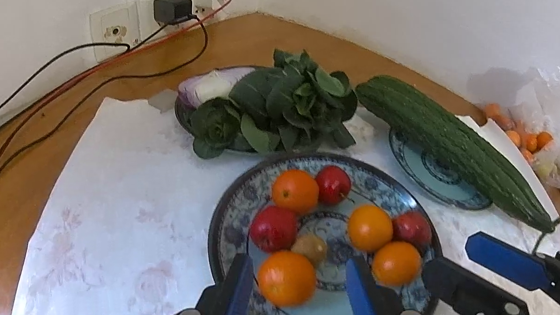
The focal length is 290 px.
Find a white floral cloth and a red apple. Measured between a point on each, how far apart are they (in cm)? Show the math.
White floral cloth: pixel (116, 250), depth ≈ 17.9 cm
Red apple: pixel (274, 229), depth ≈ 18.2 cm
Difference across the image ≈ 12.2 cm
Depth difference = 18.2 − 17.9 = 0.3 cm
Total distance = √(difference across the image² + depth difference²) = √(12.2² + 0.3²) = 12.2 cm
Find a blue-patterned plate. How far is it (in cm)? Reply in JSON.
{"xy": [419, 164], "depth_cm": 29.5}
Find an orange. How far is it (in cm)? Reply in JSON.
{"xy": [286, 279], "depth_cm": 15.5}
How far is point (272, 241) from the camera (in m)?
0.18
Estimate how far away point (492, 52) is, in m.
0.39
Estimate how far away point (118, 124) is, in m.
0.27
